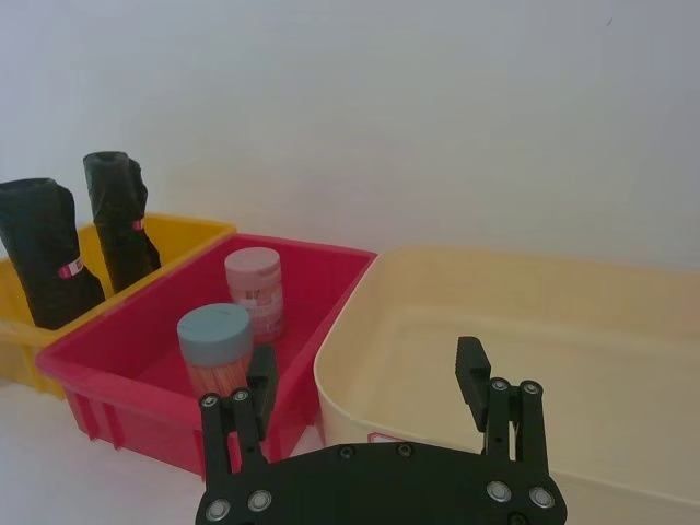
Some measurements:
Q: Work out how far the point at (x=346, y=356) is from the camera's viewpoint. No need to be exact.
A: 33 centimeters
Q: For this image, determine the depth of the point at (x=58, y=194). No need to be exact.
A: 34 centimeters
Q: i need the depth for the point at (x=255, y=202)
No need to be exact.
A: 56 centimeters
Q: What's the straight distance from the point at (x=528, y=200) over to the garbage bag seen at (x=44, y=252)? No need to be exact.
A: 45 centimeters
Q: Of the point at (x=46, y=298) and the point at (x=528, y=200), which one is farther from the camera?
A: The point at (x=528, y=200)
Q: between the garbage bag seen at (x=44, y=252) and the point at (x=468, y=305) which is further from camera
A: The point at (x=468, y=305)
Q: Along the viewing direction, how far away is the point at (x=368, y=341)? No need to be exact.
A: 39 centimeters
